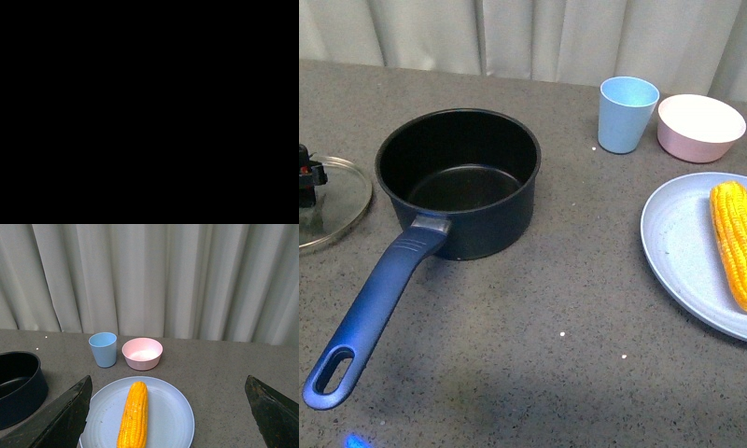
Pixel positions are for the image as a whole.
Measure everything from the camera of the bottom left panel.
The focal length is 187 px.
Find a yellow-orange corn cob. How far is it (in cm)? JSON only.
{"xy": [133, 415], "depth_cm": 34.5}
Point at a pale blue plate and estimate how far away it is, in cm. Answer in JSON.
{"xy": [175, 411], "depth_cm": 40.5}
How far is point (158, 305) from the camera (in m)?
0.652
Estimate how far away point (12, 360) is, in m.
0.472
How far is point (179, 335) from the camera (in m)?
0.711
